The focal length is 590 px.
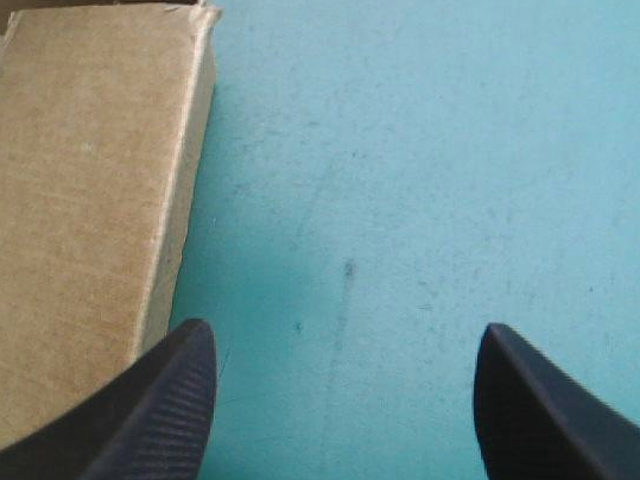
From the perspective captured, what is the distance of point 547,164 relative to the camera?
0.311 m

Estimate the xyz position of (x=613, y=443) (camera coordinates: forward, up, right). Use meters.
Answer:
(0.078, -0.027, 0.038)

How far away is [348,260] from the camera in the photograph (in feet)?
0.977

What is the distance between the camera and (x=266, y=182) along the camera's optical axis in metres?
0.292

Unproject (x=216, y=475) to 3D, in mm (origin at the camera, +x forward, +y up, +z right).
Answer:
(291, -113, -49)

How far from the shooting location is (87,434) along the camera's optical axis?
0.079 metres

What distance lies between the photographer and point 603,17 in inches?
12.33

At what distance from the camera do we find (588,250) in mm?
315

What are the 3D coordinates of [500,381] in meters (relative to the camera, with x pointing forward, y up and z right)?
(0.105, -0.025, 0.032)

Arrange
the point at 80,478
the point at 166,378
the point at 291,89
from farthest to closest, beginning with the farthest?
the point at 291,89 > the point at 166,378 > the point at 80,478

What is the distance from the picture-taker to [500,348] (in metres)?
0.105

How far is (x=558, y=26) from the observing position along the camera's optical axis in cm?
31.0

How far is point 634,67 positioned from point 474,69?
93mm

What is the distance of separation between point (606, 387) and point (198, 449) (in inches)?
10.69

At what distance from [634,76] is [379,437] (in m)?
0.238

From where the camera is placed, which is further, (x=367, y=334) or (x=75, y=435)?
(x=367, y=334)

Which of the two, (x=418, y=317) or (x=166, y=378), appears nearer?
(x=166, y=378)

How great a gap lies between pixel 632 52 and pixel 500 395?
28.5 centimetres

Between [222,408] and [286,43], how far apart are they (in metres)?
0.182

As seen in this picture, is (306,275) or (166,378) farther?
(306,275)

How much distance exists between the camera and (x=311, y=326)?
0.296m

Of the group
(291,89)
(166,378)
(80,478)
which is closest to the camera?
(80,478)

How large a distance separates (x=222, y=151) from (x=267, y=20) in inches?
2.73
